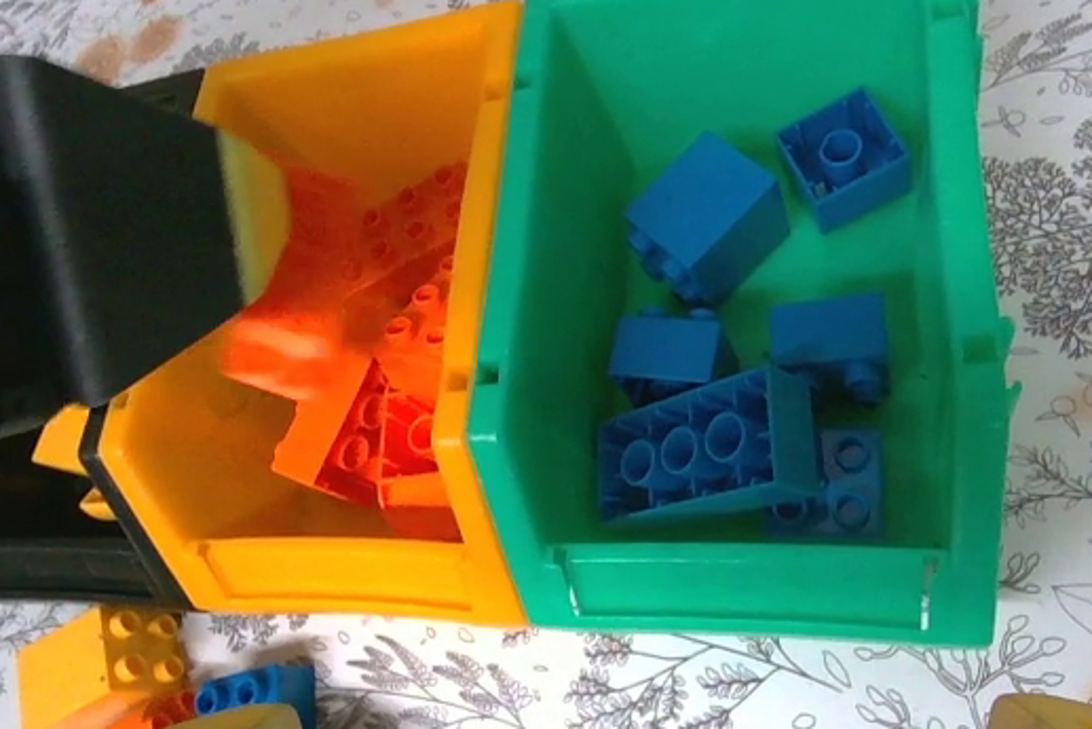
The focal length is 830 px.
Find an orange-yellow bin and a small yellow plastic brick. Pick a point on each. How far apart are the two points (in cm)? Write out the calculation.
Orange-yellow bin: pixel (379, 108), depth ≈ 28.1 cm
Small yellow plastic brick: pixel (115, 658), depth ≈ 27.9 cm
Gap in the image plane ≈ 20.8 cm
Depth gap = 28.1 - 27.9 = 0.2 cm
Total distance = √(gap in the image plane² + depth gap²) = √(20.8² + 0.2²) = 20.8 cm
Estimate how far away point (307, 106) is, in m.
0.282
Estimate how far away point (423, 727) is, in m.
0.265
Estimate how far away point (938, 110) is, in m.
0.189
